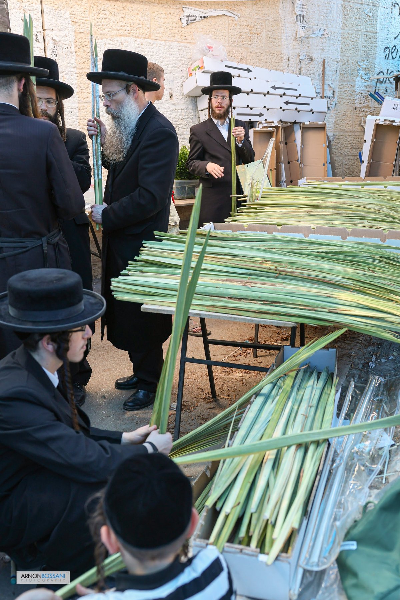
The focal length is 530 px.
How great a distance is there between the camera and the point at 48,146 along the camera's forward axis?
2.67 meters

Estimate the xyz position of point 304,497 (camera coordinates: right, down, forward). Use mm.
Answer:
(293, 554, 1501)

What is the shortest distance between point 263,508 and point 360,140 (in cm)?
874

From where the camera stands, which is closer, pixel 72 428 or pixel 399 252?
pixel 72 428

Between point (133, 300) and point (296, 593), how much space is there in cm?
138

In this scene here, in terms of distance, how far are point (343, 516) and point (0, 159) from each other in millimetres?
2187

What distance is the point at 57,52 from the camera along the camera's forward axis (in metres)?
5.86

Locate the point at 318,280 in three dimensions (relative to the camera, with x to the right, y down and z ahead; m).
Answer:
(0.54, -0.09, 2.44)

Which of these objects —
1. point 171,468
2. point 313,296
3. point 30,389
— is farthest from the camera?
point 313,296

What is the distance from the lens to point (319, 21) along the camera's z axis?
26.8ft

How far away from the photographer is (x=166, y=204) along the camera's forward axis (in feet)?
11.2

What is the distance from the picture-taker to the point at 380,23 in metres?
8.88

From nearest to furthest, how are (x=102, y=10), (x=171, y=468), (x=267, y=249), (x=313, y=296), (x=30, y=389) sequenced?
1. (x=171, y=468)
2. (x=30, y=389)
3. (x=313, y=296)
4. (x=267, y=249)
5. (x=102, y=10)

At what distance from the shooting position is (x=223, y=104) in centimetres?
480

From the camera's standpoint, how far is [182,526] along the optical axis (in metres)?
1.06

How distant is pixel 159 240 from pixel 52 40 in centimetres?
372

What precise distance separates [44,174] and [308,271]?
141 centimetres

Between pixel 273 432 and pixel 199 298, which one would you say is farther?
pixel 199 298

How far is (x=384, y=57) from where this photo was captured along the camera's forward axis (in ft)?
29.9

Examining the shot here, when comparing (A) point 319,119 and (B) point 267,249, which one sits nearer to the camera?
(B) point 267,249

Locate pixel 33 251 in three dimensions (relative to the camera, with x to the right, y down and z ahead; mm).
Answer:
(-877, -254, 2814)

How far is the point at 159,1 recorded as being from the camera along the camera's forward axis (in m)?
6.53

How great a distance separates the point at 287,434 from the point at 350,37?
28.2 feet
